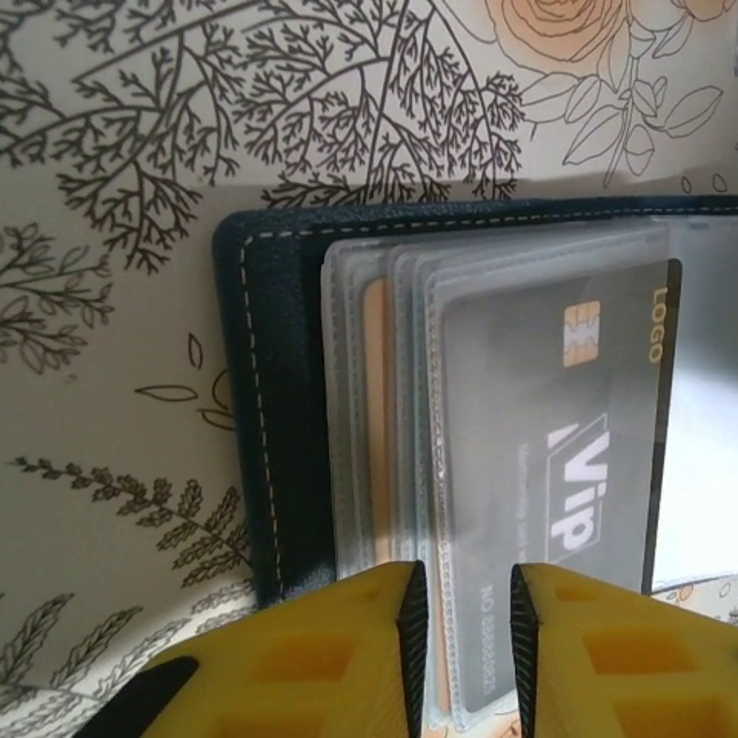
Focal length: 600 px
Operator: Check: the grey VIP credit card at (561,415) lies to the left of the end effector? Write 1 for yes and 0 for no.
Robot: 0
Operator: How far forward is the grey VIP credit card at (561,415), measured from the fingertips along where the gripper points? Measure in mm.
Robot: about 26 mm
